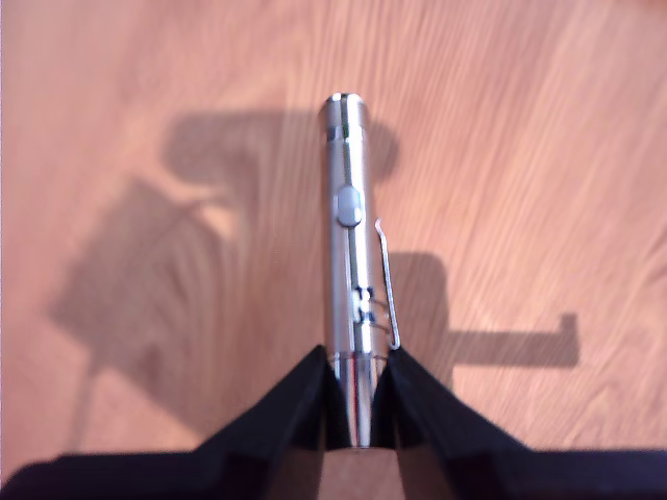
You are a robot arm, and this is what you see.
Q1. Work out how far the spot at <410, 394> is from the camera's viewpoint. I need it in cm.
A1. 10.0 cm.

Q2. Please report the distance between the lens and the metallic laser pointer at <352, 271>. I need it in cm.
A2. 11.8 cm.

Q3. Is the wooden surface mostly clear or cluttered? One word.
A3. Clear

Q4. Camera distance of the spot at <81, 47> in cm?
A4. 20.7 cm.

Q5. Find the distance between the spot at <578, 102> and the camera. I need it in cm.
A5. 17.8 cm.

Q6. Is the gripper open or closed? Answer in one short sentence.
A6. The gripper is closed on the end of a silver pen-shaped object.

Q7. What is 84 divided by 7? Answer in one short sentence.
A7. 84 divided by 7 is 12.

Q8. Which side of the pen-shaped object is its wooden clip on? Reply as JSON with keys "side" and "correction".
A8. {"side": "right", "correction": "The clip is metal, not wooden."}

